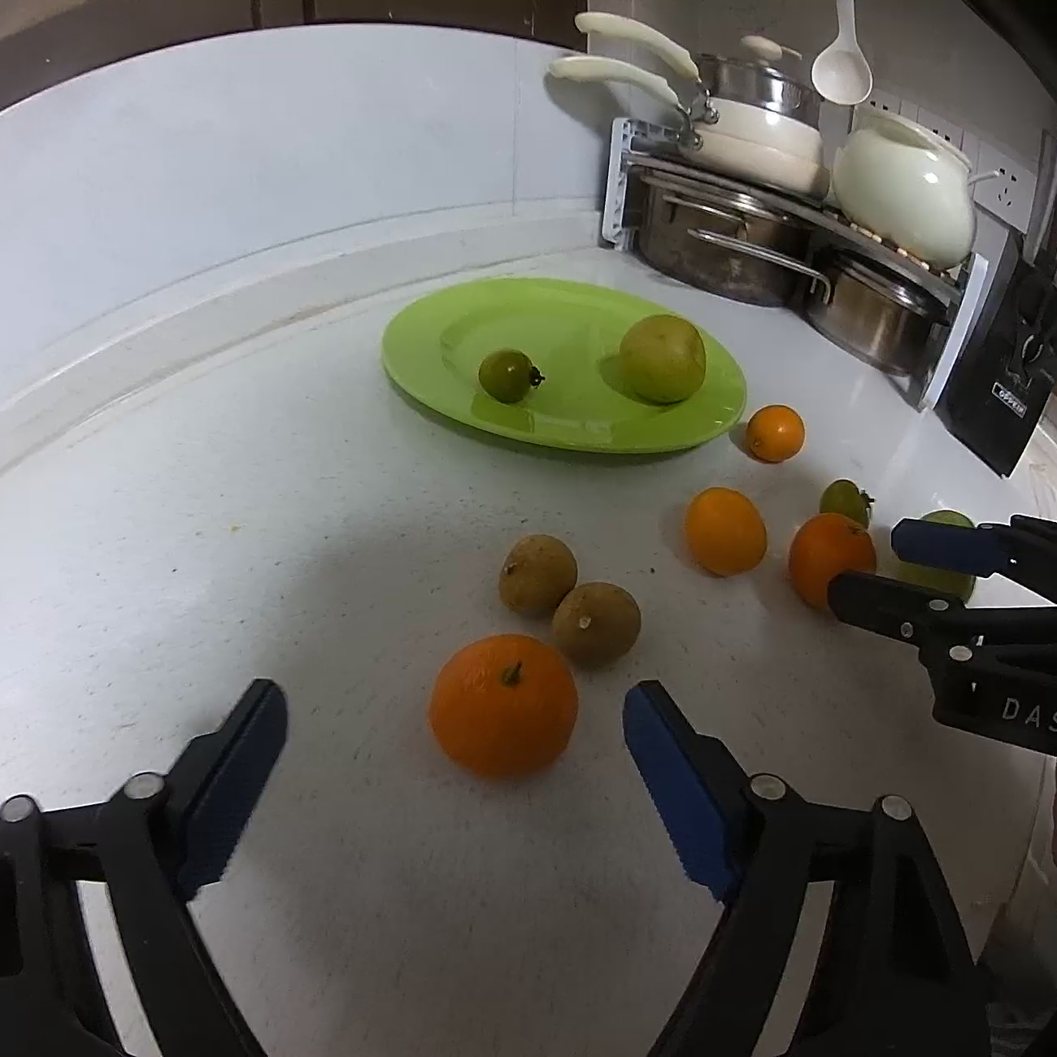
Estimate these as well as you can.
Question: After rotating the picture half a turn, is the small greenish fruit @ x=662, y=350 on the right or left of the small green fruit @ x=842, y=497?
(A) left
(B) right
Answer: B

Question: To reach the orange @ x=503, y=702 starting at the small greenish fruit @ x=662, y=350, which would be the wrong way to move in the image, left or right?
(A) left
(B) right
Answer: B

Question: If pixel size alone were used to judge real size, would that method underestimate or overestimate the orange @ x=503, y=702 relative to the small greenish fruit @ x=662, y=350?
(A) overestimate
(B) underestimate
Answer: A

Question: If image x increased to the left instead, would the x of the orange @ x=503, y=702 minus the x of the small green fruit @ x=842, y=497 be negative or positive?
(A) positive
(B) negative
Answer: A

Question: If you ran a tape measure from the lens to each object, which of the orange @ x=503, y=702 or the small green fruit @ x=842, y=497 would give the larger reading?
(A) the small green fruit
(B) the orange
Answer: A

